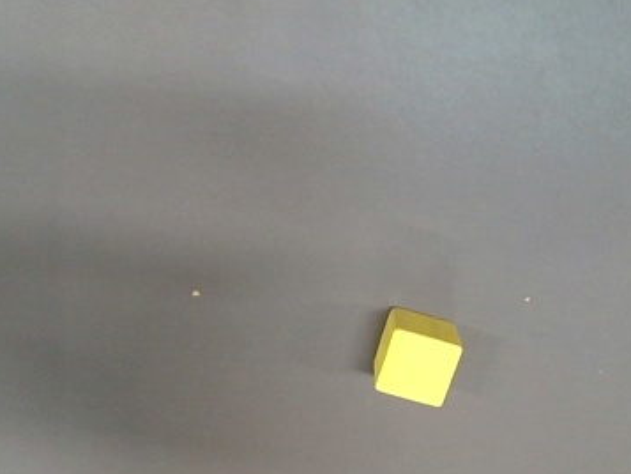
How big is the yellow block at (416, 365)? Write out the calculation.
Real size ≈ 6.2 cm
Endpoints: (407, 399), (429, 317)
Size in the image = √((429 − 407)² + (399 − 317)²) = 85 px
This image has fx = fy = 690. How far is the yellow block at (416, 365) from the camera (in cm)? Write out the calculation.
Depth = focal length × real size ÷ size in the image = 690 × 6.2 ÷ 85 = 50.3 cm
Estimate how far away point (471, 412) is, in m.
0.540
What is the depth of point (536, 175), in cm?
47.1
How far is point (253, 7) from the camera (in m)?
0.456
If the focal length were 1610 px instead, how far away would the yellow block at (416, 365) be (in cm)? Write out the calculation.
Depth = focal length × real size ÷ size in the image = 1610 × 6.2 ÷ 85 = 117.4 cm
